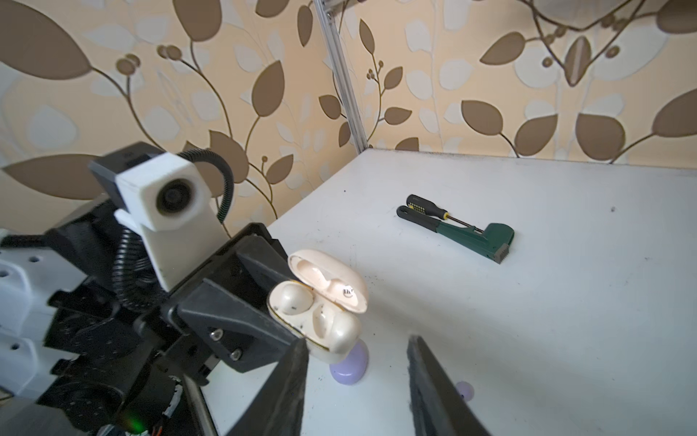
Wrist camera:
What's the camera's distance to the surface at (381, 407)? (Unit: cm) 27.7 cm
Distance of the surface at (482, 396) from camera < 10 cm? no
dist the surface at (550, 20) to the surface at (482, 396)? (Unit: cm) 56.9 cm
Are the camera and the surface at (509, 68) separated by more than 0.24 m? yes
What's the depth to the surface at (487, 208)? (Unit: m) 0.469 m
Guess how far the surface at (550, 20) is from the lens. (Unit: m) 0.431 m
